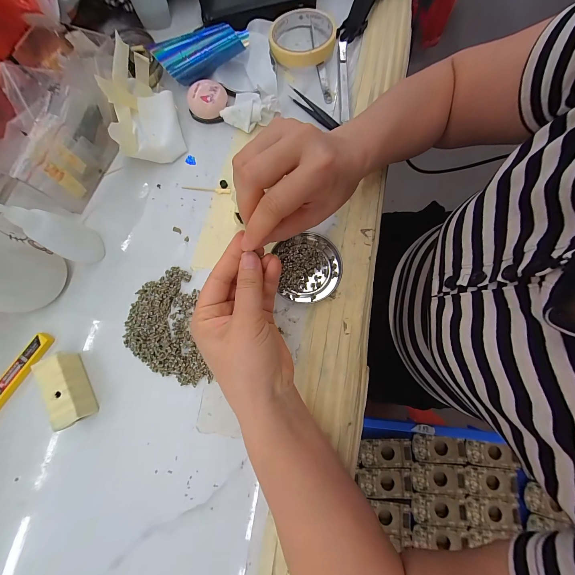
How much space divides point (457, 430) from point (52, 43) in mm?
825

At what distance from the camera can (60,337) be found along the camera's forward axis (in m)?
0.262

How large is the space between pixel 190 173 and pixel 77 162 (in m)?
0.116

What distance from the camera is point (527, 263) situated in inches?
6.86

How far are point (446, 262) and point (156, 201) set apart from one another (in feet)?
1.084

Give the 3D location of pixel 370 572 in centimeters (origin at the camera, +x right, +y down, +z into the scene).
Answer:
(5.8, 19.8, 17.1)

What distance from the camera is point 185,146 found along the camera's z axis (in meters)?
0.306

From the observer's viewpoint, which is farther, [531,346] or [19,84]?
[19,84]

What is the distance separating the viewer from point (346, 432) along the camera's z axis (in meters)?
0.236

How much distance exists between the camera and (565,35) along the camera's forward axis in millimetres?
186

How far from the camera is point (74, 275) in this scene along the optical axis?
10.76 inches

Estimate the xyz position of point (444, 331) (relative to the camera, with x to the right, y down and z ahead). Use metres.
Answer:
(0.151, 0.042, 0.236)

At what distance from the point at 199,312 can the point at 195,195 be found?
173 millimetres

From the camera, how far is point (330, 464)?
197mm

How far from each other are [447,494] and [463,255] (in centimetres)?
49.7

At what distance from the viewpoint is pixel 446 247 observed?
0.253 metres

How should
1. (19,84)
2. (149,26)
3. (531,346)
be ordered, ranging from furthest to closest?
(149,26), (19,84), (531,346)

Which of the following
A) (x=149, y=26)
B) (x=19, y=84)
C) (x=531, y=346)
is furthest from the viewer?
(x=149, y=26)

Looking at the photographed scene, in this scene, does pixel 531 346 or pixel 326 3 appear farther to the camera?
pixel 326 3

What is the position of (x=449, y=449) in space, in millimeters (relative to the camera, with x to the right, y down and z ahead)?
(317, 317, 480)

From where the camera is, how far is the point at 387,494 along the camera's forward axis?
0.463m

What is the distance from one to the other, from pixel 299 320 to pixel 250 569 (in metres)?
0.224

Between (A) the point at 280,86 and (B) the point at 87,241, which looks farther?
(A) the point at 280,86
